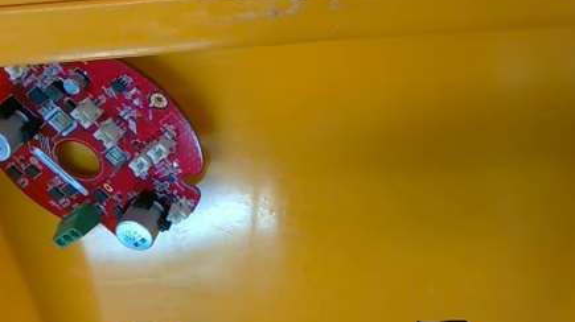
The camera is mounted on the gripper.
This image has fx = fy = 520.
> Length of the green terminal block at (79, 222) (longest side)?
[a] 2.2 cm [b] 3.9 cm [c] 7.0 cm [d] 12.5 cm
a
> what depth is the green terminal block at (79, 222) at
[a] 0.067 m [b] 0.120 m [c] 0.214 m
c
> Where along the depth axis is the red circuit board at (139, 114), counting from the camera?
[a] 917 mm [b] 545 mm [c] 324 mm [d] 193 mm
d
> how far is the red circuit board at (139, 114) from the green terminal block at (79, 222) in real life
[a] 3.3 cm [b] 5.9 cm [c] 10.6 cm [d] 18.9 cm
b
